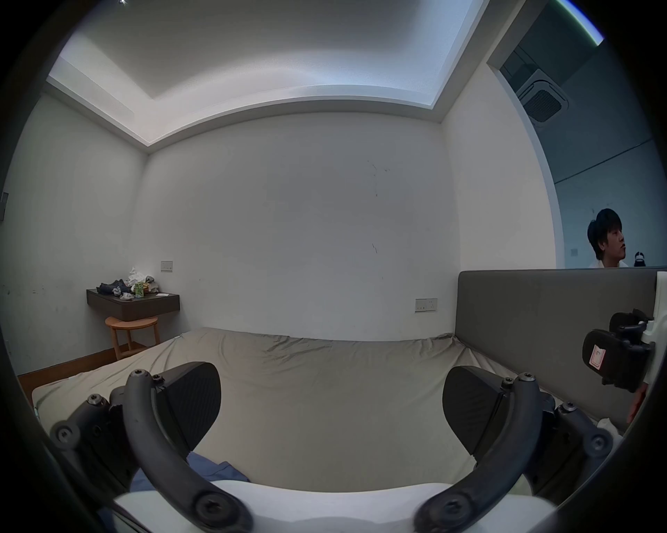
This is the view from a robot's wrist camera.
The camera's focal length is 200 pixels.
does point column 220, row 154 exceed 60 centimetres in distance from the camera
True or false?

true

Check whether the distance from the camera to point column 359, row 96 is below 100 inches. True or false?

true

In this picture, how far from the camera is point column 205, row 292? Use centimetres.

138 centimetres

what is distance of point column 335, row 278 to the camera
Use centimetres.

135 centimetres

